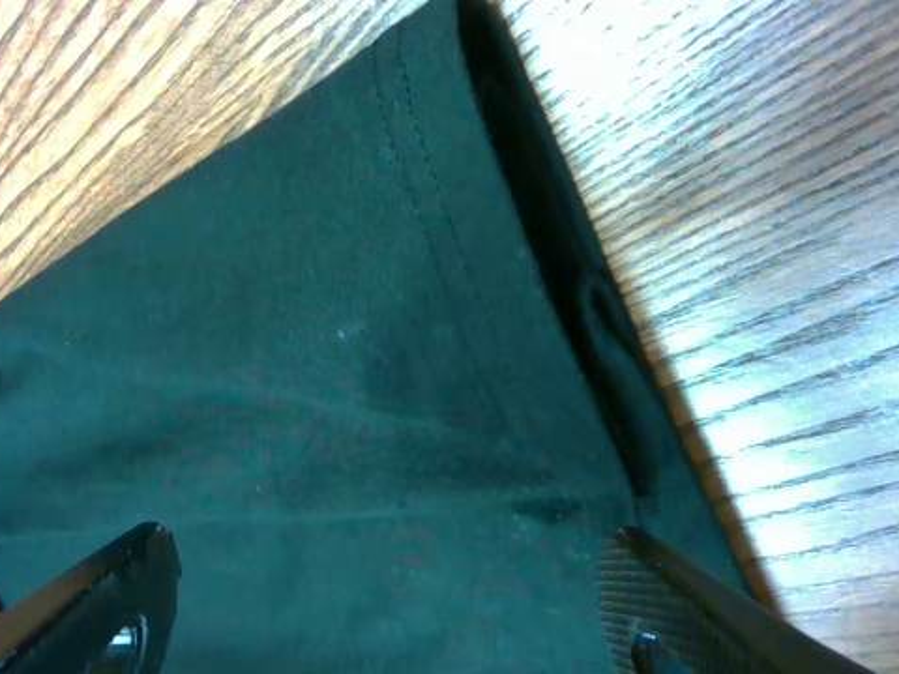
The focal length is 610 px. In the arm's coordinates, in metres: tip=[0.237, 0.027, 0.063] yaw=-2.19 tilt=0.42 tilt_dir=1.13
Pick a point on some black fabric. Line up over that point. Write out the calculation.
Black fabric: at (313, 373)
Where the gripper would land: (498, 359)
Error right in the picture ≈ -0.051 m
Error up in the picture ≈ -0.015 m
Picture right, in the arm's axes = (cos(yaw), sin(yaw)) = (cos(-2.19), sin(-2.19)) = (-0.580, -0.814)
Picture up, in the arm's axes = (-sin(yaw), cos(yaw)) = (0.814, -0.580)
Move = error right × picture right + error up × picture up = -0.051 × (-0.580, -0.814) + (-0.015) × (0.814, -0.580) = (0.017, 0.050) m
Goal = tip + move = (0.237, 0.027) + (0.017, 0.050) = (0.254, 0.077) m
Distance to move = √(0.017² + 0.050²) = 0.053 m
Lined up before the move (within 0.02 m)? 0.053 ≥ 0.02, so no
